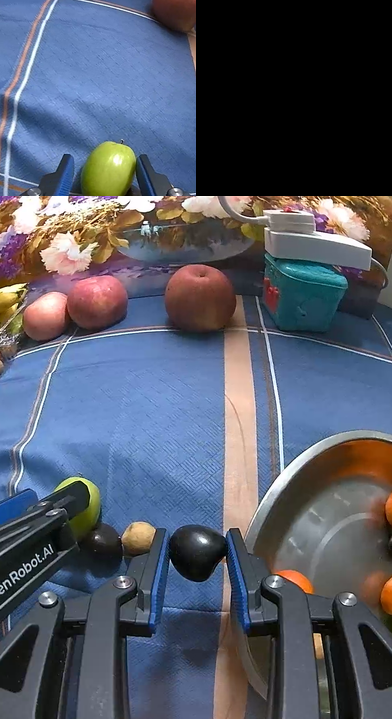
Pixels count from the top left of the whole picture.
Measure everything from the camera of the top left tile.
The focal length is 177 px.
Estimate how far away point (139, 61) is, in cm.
18.7
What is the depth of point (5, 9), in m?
0.173
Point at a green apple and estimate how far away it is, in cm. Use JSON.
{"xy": [108, 174], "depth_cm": 11.3}
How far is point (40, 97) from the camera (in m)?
0.150
